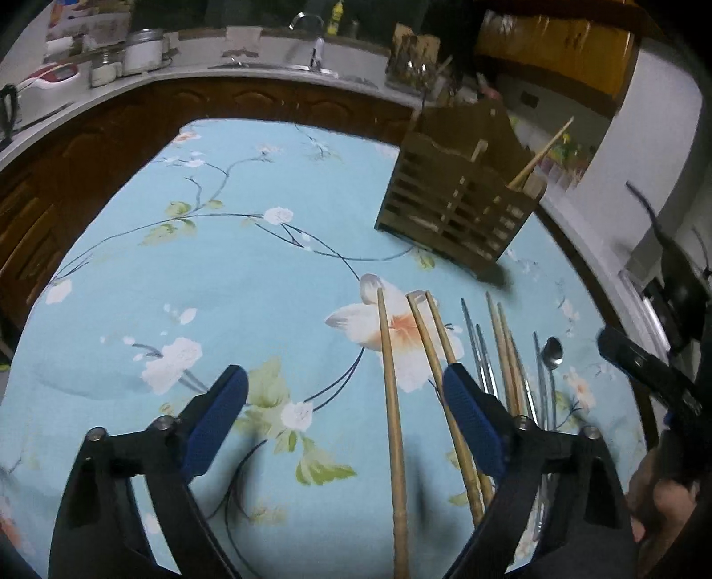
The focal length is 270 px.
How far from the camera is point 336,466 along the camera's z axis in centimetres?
13.9

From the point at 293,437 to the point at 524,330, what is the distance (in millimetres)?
262

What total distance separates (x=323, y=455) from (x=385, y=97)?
1.29m

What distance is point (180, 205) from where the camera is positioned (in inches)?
9.87

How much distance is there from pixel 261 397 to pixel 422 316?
14.9 centimetres

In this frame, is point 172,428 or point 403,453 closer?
point 172,428

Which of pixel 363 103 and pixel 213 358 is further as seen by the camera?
pixel 363 103

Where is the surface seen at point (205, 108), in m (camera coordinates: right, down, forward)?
(-0.636, -0.856, 0.945)

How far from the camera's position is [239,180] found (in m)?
0.30

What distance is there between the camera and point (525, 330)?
257 millimetres

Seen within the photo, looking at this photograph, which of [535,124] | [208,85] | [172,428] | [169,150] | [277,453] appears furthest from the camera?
[535,124]

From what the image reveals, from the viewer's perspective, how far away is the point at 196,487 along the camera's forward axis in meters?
0.11

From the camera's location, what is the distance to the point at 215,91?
2.922 feet

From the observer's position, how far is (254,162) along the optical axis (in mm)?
344

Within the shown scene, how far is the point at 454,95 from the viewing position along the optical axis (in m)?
1.22

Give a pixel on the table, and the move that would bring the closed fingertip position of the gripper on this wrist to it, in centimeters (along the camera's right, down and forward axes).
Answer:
(223,267), offset (-9.9, -5.5, 8.2)

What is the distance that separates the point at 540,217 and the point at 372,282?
1.974ft

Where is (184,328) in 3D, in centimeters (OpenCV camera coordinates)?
(-11.1, 2.5, 16.9)
